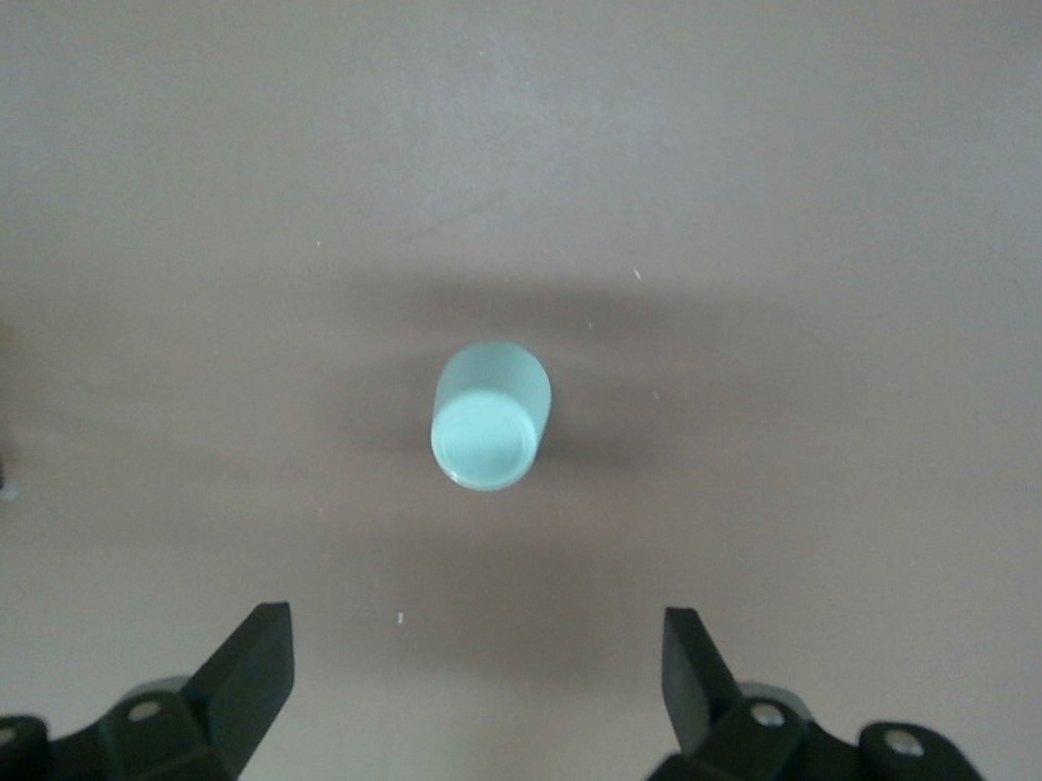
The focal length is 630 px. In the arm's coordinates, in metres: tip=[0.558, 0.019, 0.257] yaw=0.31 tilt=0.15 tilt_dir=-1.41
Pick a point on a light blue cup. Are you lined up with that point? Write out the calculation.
Light blue cup: pixel (494, 386)
Going straight down, the gripper lands at: (508, 420)
Error right in the image ~ -0.009 m
Error up in the image ~ 0.015 m
Image right, in the arm's axes = (cos(yaw), sin(yaw)) = (cos(0.31), sin(0.31)) = (0.952, 0.305)
Image up, in the arm's axes = (-sin(yaw), cos(yaw)) = (-0.305, 0.952)
Move = error right * image right + error up * image up = -0.009 * (0.952, 0.305) + 0.015 * (-0.305, 0.952) = (-0.013, 0.012) m
Goal = tip + move = (0.558, 0.019) + (-0.013, 0.012) = (0.545, 0.031) m
Length of the move = sqrt((-0.013)**2 + 0.012**2) = 0.018 m
Lined up (within 0.02 m)? 0.018 < 0.02, so yes
